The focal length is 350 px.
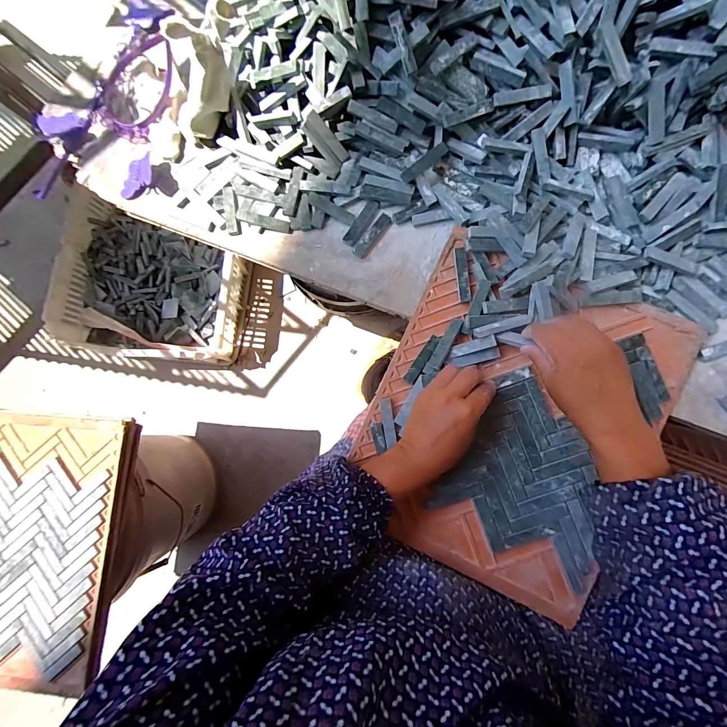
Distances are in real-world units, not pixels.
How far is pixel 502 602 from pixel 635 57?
596 millimetres

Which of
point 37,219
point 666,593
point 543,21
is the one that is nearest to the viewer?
point 666,593

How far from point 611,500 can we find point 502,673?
0.153 m

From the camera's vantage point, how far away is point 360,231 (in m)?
0.424

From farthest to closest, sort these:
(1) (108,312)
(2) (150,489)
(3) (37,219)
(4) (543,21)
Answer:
(3) (37,219) → (1) (108,312) → (2) (150,489) → (4) (543,21)

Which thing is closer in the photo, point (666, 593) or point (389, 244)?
point (666, 593)

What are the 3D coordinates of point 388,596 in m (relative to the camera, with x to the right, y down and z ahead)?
(0.025, 0.230, 0.344)

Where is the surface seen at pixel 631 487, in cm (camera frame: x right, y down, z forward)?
(20.7, 9.6, 27.0)

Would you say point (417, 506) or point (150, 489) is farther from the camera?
point (150, 489)

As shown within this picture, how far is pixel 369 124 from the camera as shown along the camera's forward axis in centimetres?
41.0

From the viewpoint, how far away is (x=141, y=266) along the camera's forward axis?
2.471 ft

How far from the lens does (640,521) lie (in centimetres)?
26.4

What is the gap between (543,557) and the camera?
0.384m

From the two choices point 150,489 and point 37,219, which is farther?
point 37,219

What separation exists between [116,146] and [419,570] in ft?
1.986

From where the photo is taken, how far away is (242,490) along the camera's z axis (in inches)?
32.44

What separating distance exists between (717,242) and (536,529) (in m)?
0.376

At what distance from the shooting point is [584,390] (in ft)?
0.983

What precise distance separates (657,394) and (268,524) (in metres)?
0.424

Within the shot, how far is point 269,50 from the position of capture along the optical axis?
41.4 cm

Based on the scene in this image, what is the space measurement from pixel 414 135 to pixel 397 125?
0.023 m

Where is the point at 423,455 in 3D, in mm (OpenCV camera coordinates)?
(61, 92, 351)

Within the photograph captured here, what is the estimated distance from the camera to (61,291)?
65.6cm
